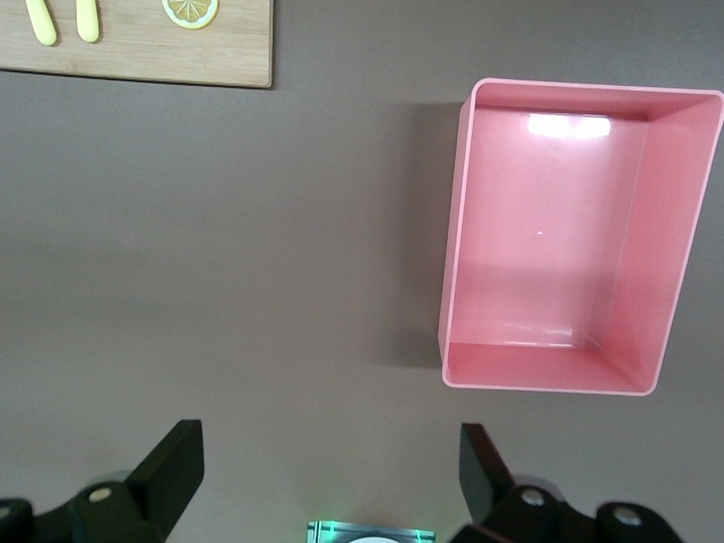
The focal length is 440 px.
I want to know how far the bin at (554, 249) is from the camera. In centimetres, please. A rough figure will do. 55
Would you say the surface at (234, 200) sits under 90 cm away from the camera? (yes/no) Yes.
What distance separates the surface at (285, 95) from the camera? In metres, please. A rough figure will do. 0.51
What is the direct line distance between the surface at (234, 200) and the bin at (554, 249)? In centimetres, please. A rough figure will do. 40
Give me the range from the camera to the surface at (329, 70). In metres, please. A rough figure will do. 0.50
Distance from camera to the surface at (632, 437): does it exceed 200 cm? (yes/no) No.
